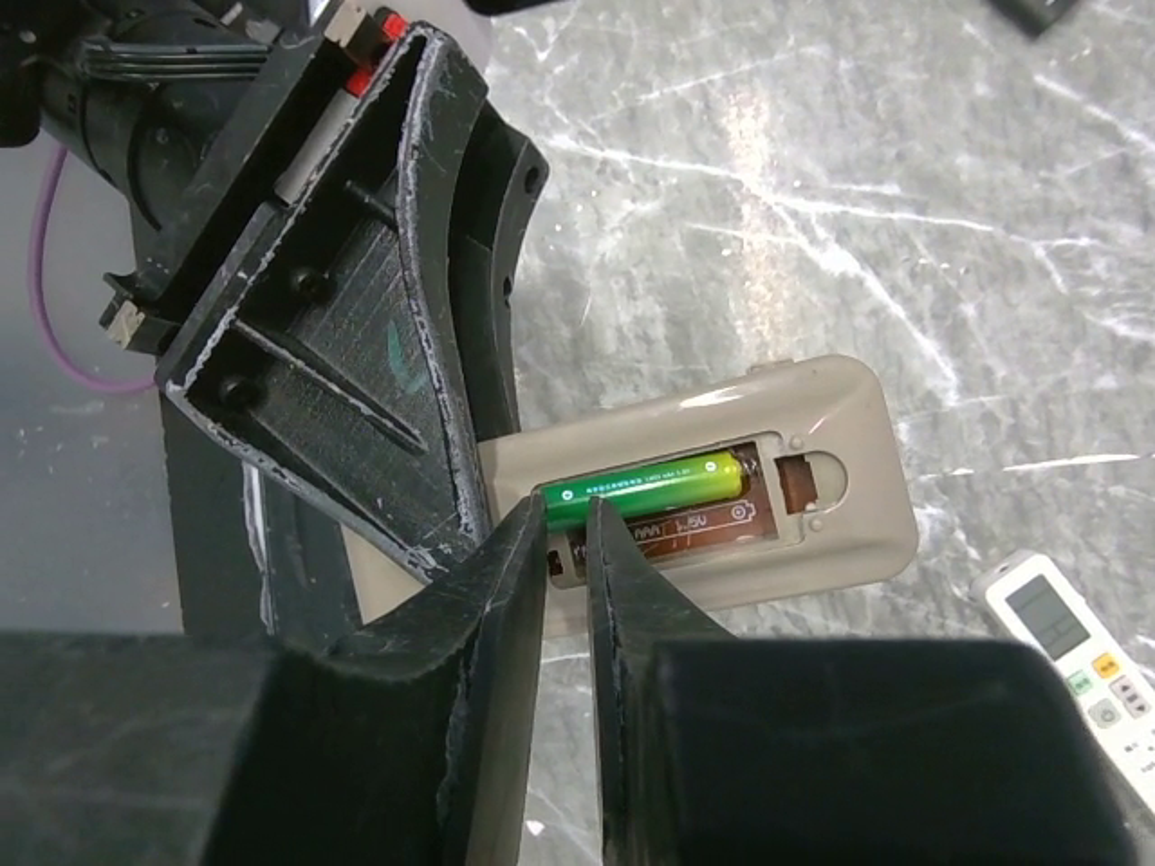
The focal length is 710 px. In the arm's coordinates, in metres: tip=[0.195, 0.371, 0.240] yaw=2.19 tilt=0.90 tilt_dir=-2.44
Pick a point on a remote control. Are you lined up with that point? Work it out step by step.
Remote control: at (1029, 594)
Going straight down, the gripper lands at: (633, 473)
Offset right in the image ≈ 0.189 m
Offset up in the image ≈ -0.056 m
Image right, in the arm's axes = (cos(yaw), sin(yaw)) = (cos(2.19), sin(2.19)) = (-0.580, 0.814)
Image up, in the arm's axes = (-sin(yaw), cos(yaw)) = (-0.814, -0.580)
Move = offset right · image right + offset up · image up = 0.189 · (-0.580, 0.814) + (-0.056) · (-0.814, -0.580) = (-0.064, 0.186) m
New position = tip + move = (0.195, 0.371) + (-0.064, 0.186) = (0.131, 0.557) m
Length of the move = √((-0.064)² + 0.186²) = 0.197 m
Lined up (within 0.02 m)? 0.197 ≥ 0.02, so no
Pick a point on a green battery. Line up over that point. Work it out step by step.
Green battery: at (699, 479)
Going straight down, the gripper lands at: (633, 473)
Offset right in the image ≈ 0.027 m
Offset up in the image ≈ 0.007 m
Image right, in the arm's axes = (cos(yaw), sin(yaw)) = (cos(2.19), sin(2.19)) = (-0.580, 0.814)
Image up, in the arm's axes = (-sin(yaw), cos(yaw)) = (-0.814, -0.580)
Move = offset right · image right + offset up · image up = 0.027 · (-0.580, 0.814) + 0.007 · (-0.814, -0.580) = (-0.021, 0.018) m
New position = tip + move = (0.195, 0.371) + (-0.021, 0.018) = (0.174, 0.389) m
Length of the move = √((-0.021)² + 0.018²) = 0.028 m
Already lined up (within 0.02 m)? 0.028 ≥ 0.02, so no
